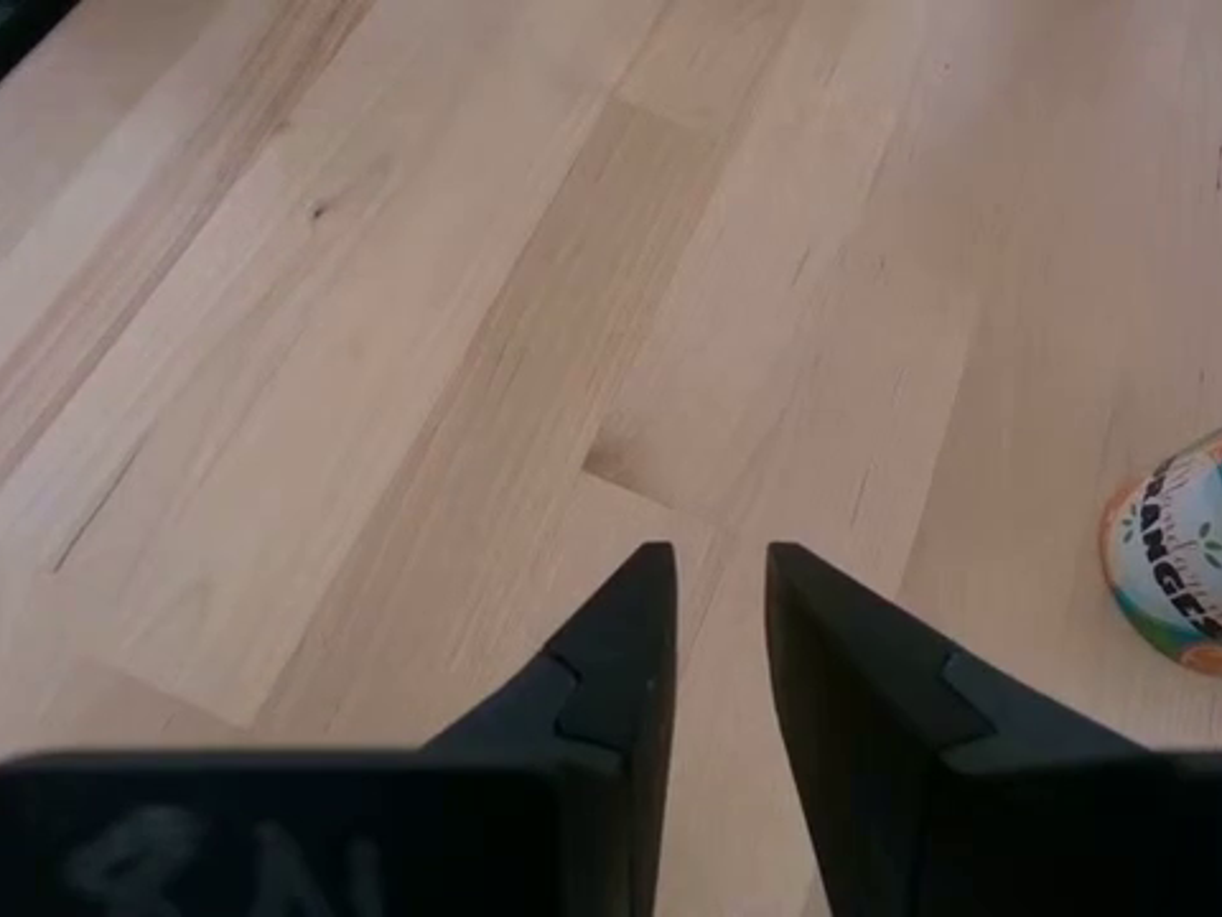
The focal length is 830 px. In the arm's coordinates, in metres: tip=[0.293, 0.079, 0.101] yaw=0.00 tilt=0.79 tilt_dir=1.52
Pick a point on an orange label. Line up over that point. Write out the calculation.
Orange label: at (1192, 546)
Spot straight below the gripper: (662, 718)
Offset right in the picture ≈ 0.127 m
Offset up in the picture ≈ 0.036 m
Picture right, in the arm's axes = (cos(yaw), sin(yaw)) = (cos(0.00), sin(0.00)) = (1.000, 0.000)
Picture up, in the arm's axes = (-sin(yaw), cos(yaw)) = (0.000, 1.000)
Move = offset right * picture right + offset up * picture up = 0.127 * (1.000, 0.000) + 0.036 * (0.000, 1.000) = (0.127, 0.036) m
New position = tip + move = (0.293, 0.079) + (0.127, 0.036) = (0.420, 0.115) m
Length of the move = sqrt(0.127^2 + 0.036^2) = 0.132 m
Lined up already (within 0.02 m)? 0.132 >= 0.02, so no
